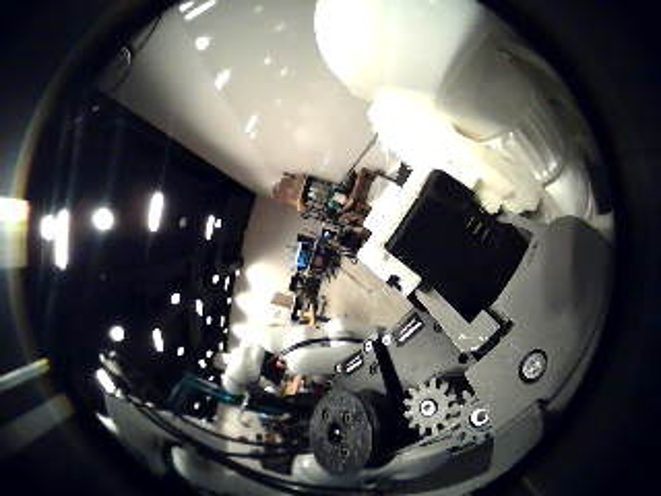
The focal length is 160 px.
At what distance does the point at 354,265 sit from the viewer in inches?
133.82

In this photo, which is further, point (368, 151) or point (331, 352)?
point (368, 151)

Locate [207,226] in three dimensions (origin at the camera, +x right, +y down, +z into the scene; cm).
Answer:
(-323.7, -50.7, 350.9)

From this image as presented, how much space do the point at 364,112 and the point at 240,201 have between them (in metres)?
5.941

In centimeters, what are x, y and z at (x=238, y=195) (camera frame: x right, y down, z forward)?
(-338.1, -186.9, 521.0)

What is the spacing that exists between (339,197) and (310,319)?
2001mm

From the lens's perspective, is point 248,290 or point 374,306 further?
point 248,290

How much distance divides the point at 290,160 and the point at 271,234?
4.809 m

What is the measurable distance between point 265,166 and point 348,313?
3.126 metres

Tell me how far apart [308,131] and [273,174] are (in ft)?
6.526

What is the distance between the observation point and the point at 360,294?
102.79 inches

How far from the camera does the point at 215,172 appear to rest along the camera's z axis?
3.711 meters

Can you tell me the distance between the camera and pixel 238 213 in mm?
5546

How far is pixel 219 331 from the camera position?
5.335 m

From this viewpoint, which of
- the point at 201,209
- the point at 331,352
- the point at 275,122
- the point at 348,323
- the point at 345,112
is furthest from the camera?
the point at 201,209

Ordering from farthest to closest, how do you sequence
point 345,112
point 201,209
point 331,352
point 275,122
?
point 201,209 > point 275,122 > point 345,112 > point 331,352

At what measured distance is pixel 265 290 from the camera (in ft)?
20.304

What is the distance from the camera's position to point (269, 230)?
20.986 ft

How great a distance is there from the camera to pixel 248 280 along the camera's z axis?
6.202 metres

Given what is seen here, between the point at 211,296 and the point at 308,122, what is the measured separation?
6181 mm

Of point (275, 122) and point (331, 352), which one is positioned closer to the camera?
point (331, 352)

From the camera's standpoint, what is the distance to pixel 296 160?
1.966 metres

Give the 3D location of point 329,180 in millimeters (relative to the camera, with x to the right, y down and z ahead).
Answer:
(4, -1024, 2387)
